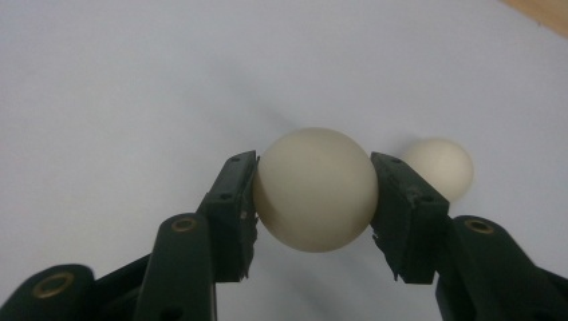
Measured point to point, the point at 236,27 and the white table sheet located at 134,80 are 8.5 cm apart.
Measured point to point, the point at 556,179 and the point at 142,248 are 27.7 cm apart.
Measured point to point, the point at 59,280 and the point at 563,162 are 29.0 cm apart.
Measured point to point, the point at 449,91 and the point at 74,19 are 28.5 cm apart.
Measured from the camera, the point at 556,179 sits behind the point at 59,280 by 14.8 cm.
